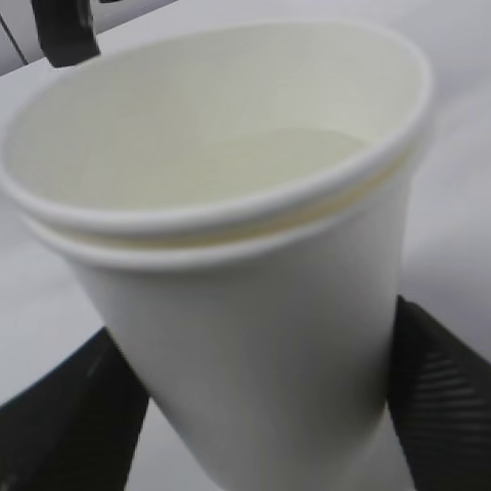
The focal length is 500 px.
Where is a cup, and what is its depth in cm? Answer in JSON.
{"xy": [240, 278], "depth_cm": 6.5}
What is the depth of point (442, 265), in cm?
20.3
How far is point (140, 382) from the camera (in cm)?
10.6
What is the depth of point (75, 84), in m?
0.100
